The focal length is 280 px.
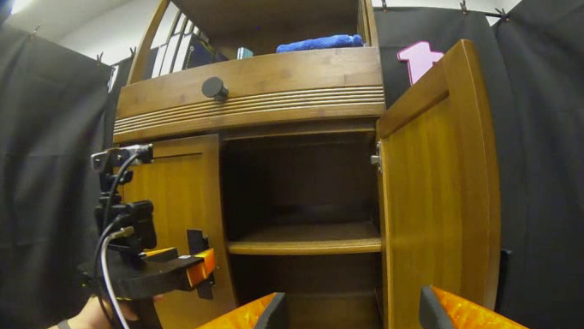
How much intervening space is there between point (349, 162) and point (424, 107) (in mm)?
555

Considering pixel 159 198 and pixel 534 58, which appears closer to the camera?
pixel 159 198

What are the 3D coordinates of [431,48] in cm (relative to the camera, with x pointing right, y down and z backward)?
(57.2, -58.7, -97.9)

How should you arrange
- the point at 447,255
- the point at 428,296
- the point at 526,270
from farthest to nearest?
1. the point at 526,270
2. the point at 447,255
3. the point at 428,296

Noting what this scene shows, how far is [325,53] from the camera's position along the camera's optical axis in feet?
1.473

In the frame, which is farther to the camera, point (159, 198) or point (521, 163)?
point (521, 163)

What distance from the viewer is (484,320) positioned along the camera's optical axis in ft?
0.255

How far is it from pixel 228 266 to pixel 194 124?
287 millimetres

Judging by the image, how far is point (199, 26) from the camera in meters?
0.864

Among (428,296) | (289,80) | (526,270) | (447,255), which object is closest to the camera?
(428,296)

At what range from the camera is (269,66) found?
0.463m

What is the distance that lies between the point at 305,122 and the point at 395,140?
6.44 inches

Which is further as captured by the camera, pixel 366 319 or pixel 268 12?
pixel 268 12

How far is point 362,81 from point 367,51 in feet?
0.248

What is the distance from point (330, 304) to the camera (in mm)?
675

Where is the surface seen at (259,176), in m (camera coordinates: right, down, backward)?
(-0.095, 0.039, -0.778)

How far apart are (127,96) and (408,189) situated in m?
0.596

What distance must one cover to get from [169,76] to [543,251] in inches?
52.12

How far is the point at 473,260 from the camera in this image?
13.1cm

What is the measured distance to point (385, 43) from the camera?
1021 mm

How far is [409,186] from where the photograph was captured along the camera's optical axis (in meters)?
0.278

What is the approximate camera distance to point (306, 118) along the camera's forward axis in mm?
433

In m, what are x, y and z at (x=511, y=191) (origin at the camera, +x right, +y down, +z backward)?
(0.843, 0.112, -0.809)
